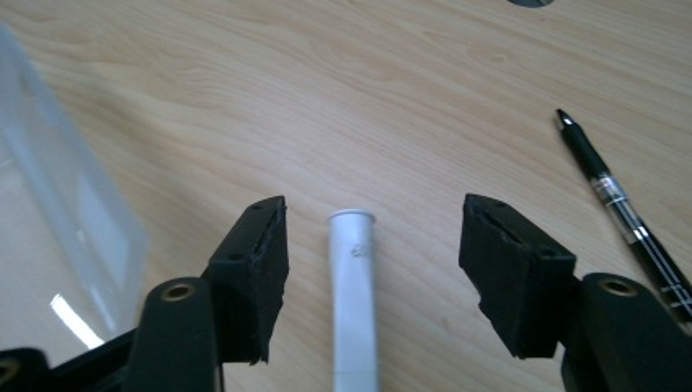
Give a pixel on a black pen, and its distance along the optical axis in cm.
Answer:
[624,221], 20.0 cm

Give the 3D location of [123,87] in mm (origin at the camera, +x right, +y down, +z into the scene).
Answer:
(-169, -82, 268)

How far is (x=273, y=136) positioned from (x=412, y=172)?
0.315 feet

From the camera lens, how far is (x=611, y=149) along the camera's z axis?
0.752 ft

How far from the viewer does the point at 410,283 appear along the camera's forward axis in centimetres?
19.1

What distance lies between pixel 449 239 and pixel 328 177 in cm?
8.2

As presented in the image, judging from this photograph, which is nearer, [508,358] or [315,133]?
[508,358]

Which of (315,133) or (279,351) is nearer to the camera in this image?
(279,351)

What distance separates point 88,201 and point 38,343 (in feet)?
0.269

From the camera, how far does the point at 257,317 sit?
0.071m

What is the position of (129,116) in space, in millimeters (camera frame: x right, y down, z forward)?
(-155, -57, 254)

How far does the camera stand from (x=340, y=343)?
15.9cm

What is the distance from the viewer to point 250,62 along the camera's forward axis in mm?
278

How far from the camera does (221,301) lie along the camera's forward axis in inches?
2.76

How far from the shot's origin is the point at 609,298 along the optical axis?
0.062 meters

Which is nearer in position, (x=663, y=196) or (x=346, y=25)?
(x=663, y=196)

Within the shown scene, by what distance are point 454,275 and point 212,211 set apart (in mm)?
145

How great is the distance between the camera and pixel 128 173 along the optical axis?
23.0 centimetres
